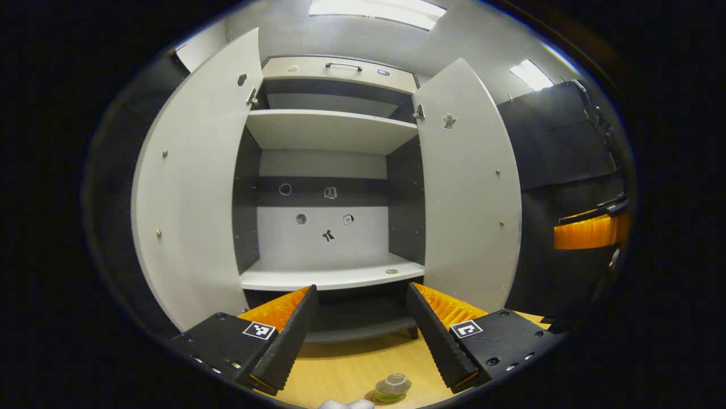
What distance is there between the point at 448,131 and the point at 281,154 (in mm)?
528

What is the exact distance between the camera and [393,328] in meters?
0.408

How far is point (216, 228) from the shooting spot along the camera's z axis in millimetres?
220

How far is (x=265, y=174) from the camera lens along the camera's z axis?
550 millimetres

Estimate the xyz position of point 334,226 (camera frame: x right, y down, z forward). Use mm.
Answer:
(-111, 72, 630)

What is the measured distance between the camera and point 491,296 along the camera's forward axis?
234 mm

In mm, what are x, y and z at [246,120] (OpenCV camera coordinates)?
(-277, -229, 307)

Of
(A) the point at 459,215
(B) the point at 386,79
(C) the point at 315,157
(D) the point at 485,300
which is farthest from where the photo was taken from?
(C) the point at 315,157

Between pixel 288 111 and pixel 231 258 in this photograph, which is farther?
pixel 288 111

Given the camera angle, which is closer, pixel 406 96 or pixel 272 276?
pixel 272 276

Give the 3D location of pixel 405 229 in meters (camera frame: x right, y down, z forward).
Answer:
(0.121, 0.075, 0.560)

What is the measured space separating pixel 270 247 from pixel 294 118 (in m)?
0.464

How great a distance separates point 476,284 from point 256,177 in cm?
67.9

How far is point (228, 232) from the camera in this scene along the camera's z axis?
268mm

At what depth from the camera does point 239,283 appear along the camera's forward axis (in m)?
0.280

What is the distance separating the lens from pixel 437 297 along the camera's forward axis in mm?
112

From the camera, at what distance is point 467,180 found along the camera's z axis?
1.034ft

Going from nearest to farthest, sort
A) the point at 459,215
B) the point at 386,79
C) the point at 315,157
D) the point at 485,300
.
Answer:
1. the point at 485,300
2. the point at 459,215
3. the point at 386,79
4. the point at 315,157

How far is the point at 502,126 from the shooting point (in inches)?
8.51

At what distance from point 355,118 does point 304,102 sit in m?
0.242

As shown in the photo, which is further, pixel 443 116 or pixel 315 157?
pixel 315 157

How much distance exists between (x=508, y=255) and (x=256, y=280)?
49.3 centimetres

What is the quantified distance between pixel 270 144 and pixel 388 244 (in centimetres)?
58.4
